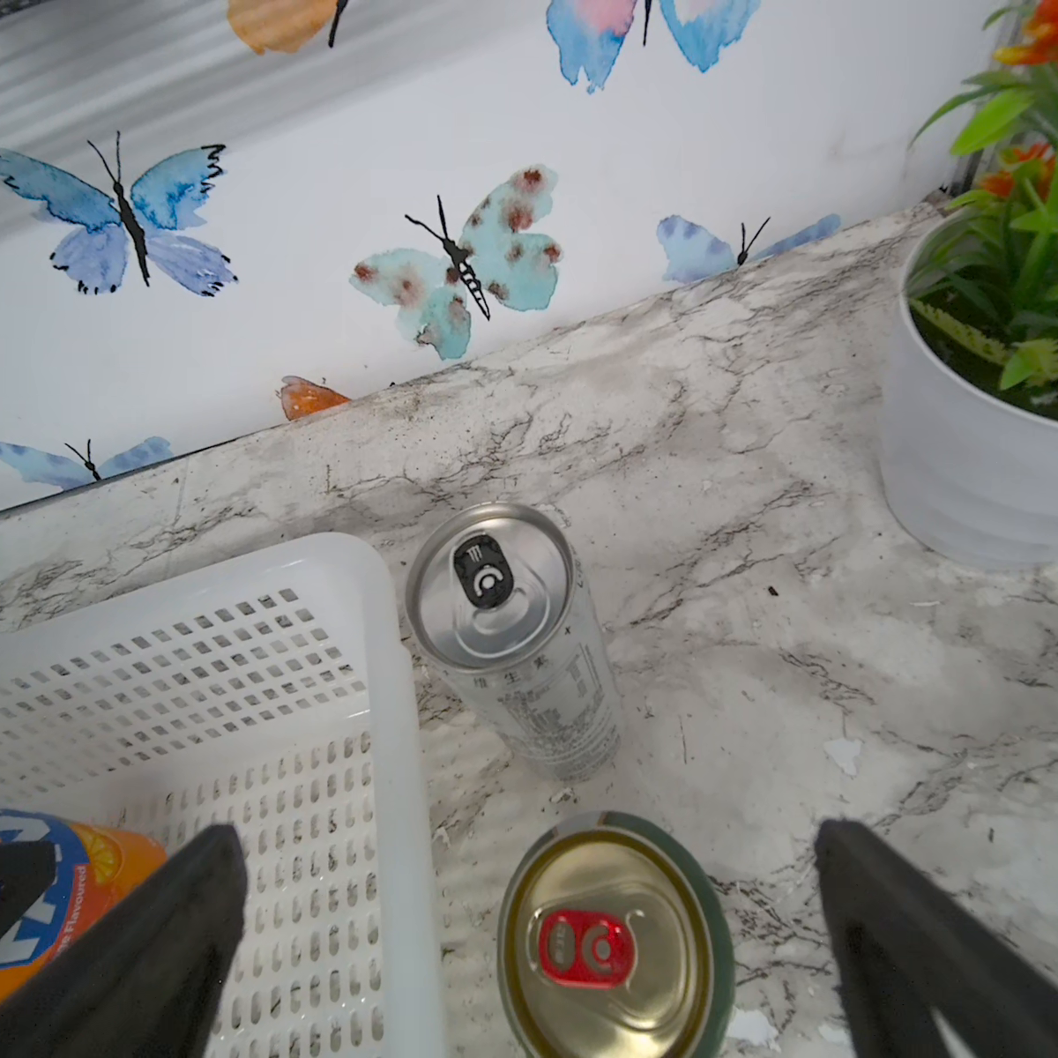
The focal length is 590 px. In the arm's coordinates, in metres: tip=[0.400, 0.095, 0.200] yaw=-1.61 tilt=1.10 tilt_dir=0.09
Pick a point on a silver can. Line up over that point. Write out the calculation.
Silver can: at (497, 592)
Where the gripper would land: (589, 912)
Error right in the image ≈ -0.018 m
Error up in the image ≈ 0.074 m
Image right, in the arm's axes = (cos(yaw), sin(yaw)) = (cos(-1.61), sin(-1.61)) = (-0.039, -0.999)
Image up, in the arm's axes = (-sin(yaw), cos(yaw)) = (0.999, -0.039)
Move = error right × image right + error up × image up = -0.018 × (-0.039, -0.999) + 0.074 × (0.999, -0.039) = (0.075, 0.015) m
New position = tip + move = (0.400, 0.095) + (0.075, 0.015) = (0.475, 0.110) m
Distance to move = √(0.075² + 0.015²) = 0.076 m
Lined up to begin with (within 0.02 m)? 0.076 ≥ 0.02, so no
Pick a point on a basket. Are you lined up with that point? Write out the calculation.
Basket: at (215, 699)
Where the gripper would land: (589, 912)
Error right in the image ≈ -0.194 m
Error up in the image ≈ 0.093 m
Image right, in the arm's axes = (cos(yaw), sin(yaw)) = (cos(-1.61), sin(-1.61)) = (-0.039, -0.999)
Image up, in the arm's axes = (-sin(yaw), cos(yaw)) = (0.999, -0.039)
Move = error right × image right + error up × image up = -0.194 × (-0.039, -0.999) + 0.093 × (0.999, -0.039) = (0.100, 0.190) m
New position = tip + move = (0.400, 0.095) + (0.100, 0.190) = (0.500, 0.285) m
Distance to move = √(0.100² + 0.190²) = 0.215 m
Lined up (within 0.02 m)? 0.215 ≥ 0.02, so no
